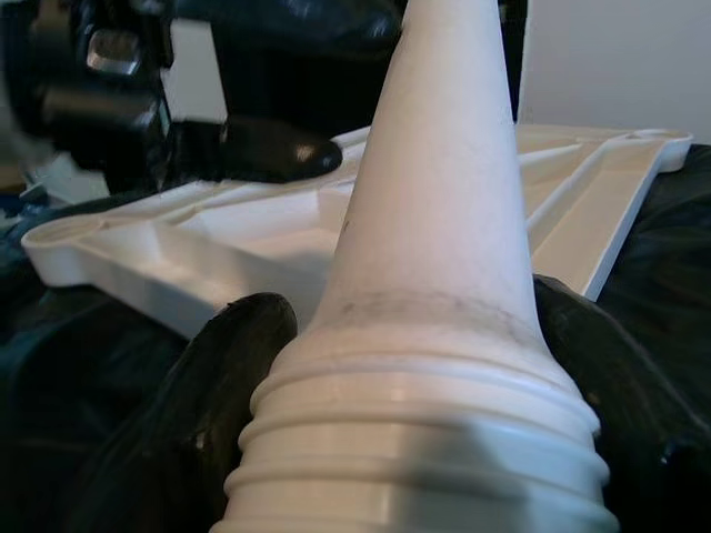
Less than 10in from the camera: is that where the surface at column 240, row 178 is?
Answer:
Yes.
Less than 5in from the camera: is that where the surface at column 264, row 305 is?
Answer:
Yes.
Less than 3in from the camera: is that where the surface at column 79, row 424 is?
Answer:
No.
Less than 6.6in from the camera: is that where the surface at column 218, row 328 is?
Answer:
Yes.
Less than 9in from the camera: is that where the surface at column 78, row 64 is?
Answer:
Yes.
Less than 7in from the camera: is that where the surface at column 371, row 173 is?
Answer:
Yes.
